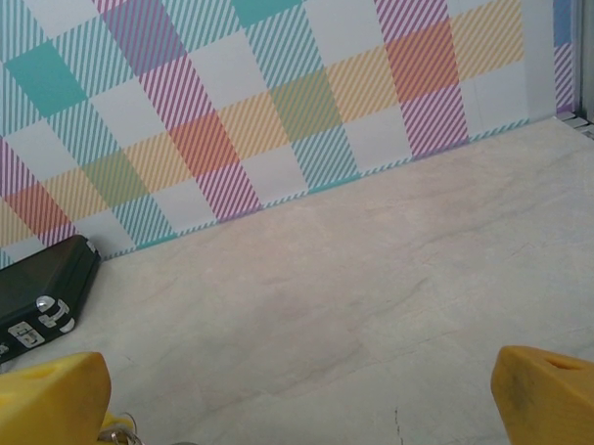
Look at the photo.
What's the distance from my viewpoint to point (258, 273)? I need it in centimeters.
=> approx. 49.3 centimeters
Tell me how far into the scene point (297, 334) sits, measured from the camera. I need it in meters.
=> approx. 0.386 meters
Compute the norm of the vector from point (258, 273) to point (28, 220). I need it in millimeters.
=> approx. 507 millimeters
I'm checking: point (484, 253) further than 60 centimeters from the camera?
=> no
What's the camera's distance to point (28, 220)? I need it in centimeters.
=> approx. 70.9 centimeters
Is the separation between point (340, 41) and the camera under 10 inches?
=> no
